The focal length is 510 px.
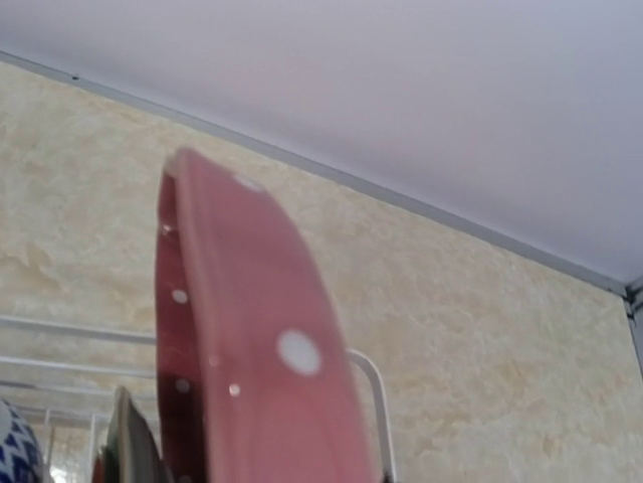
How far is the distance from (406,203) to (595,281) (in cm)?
30.4

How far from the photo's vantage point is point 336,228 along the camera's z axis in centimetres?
50.6

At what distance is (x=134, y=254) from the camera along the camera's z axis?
1.326ft

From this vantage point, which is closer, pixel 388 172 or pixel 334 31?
pixel 334 31

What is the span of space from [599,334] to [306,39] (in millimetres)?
477

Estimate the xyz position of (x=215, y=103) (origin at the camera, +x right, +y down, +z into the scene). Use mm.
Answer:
(-108, -148, 532)

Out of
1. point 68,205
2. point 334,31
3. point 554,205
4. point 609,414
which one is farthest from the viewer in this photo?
point 554,205

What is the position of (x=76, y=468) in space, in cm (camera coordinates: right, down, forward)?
(-15.5, 14.6, 29.7)

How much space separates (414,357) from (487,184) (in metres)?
0.239

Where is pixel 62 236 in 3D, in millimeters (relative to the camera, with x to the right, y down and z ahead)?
(-204, -4, 387)

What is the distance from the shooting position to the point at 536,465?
427mm

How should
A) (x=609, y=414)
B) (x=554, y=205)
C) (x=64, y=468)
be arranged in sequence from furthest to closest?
(x=554, y=205), (x=609, y=414), (x=64, y=468)

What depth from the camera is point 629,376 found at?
21.58 inches

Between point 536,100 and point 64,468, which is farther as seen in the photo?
point 536,100

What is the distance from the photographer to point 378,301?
1.547 ft

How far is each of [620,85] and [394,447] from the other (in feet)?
1.320

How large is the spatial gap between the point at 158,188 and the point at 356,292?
203 mm

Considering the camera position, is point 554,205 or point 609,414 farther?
point 554,205

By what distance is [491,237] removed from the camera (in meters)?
0.606

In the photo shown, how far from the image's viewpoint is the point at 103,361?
1.131 feet

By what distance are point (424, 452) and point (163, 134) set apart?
37.9 centimetres

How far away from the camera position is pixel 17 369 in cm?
31.6

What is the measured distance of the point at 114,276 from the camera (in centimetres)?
38.6
